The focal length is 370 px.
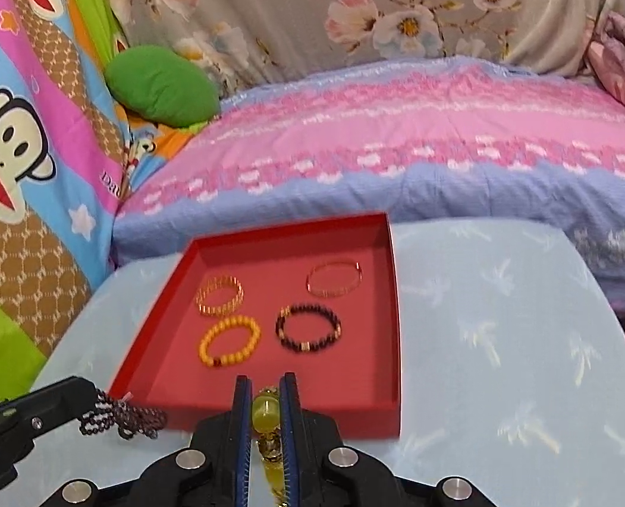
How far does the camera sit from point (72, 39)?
0.584m

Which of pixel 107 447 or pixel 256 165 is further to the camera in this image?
pixel 256 165

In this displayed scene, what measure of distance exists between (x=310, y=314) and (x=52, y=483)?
1.049 ft

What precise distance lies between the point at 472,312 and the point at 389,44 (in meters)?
1.029

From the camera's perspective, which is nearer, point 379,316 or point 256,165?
point 379,316

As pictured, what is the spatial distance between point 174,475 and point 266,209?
47.5 centimetres

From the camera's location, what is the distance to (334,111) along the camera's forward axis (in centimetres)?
81.8

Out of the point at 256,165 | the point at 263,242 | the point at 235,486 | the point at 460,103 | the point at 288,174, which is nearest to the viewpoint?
the point at 235,486

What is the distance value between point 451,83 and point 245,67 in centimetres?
66.6

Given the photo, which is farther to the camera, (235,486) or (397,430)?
(397,430)

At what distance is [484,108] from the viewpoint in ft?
2.283

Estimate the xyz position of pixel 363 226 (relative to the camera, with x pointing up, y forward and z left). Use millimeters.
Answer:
(31, 415, -58)

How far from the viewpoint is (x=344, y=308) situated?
1.193 feet

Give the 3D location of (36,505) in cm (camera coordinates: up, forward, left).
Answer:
(-23.9, 21.6, 26.2)

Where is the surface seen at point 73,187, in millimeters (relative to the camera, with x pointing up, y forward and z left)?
(124, 518, 393)

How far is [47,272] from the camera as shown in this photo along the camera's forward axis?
0.427m

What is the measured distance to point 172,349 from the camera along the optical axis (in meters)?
0.362

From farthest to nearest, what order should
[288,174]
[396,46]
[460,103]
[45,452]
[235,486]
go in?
[396,46], [460,103], [288,174], [45,452], [235,486]

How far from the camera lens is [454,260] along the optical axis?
1.256ft

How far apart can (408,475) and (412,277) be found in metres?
0.208

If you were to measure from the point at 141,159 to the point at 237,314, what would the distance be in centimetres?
54.3

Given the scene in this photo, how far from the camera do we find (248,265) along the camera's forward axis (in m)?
0.456

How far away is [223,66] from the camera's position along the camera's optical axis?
1.111 meters
